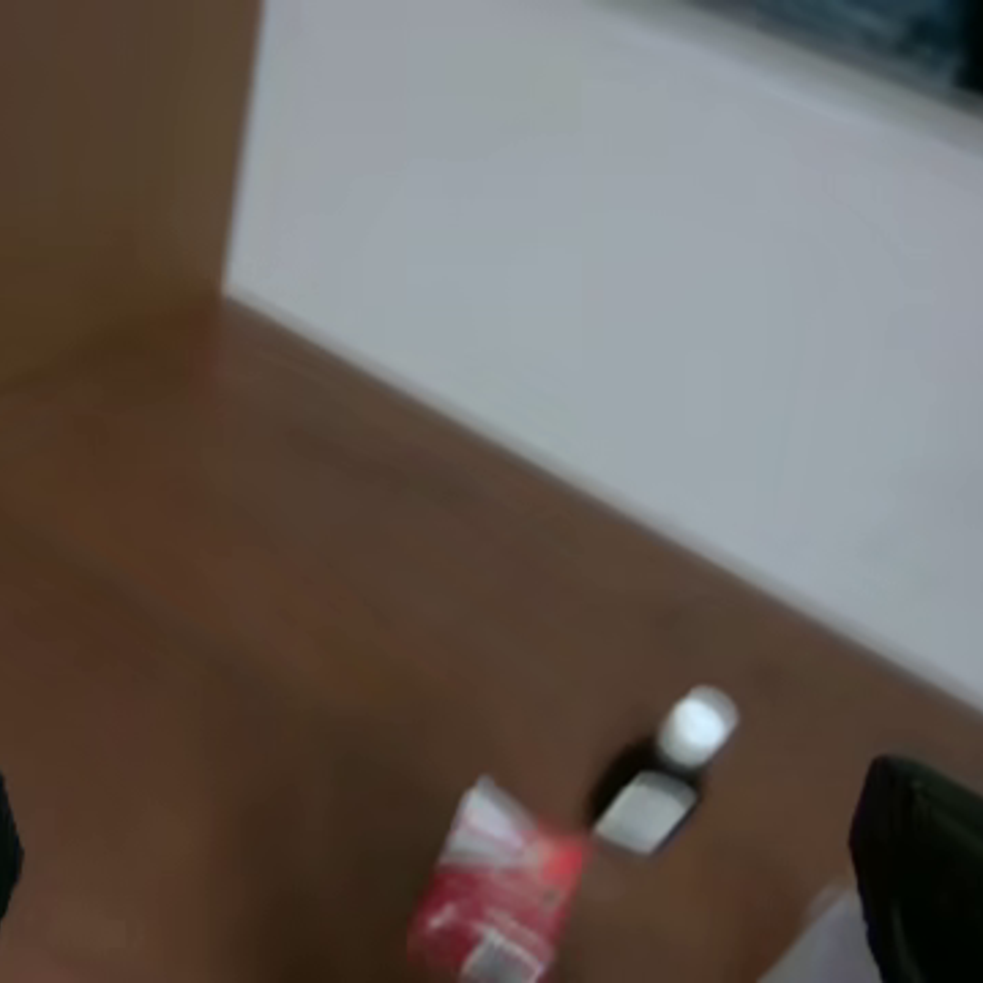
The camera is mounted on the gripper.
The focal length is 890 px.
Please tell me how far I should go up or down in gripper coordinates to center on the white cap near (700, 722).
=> 241 mm down
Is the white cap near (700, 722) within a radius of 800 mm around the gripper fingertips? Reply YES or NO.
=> YES
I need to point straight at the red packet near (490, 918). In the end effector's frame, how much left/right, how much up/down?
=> 38 mm right and 309 mm down
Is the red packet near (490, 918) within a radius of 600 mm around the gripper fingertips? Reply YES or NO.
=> YES
